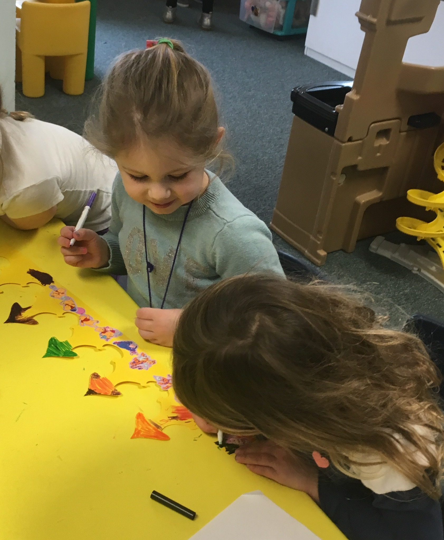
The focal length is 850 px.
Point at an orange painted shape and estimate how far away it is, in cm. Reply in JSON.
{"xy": [147, 430], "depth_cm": 116.1}
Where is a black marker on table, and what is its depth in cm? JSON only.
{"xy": [172, 505], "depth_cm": 107.8}
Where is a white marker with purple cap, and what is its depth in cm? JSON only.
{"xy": [84, 215], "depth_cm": 144.5}
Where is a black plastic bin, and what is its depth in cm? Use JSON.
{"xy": [320, 103], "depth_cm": 217.4}
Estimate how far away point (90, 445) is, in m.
1.14
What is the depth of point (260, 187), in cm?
280.6
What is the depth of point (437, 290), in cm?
234.7
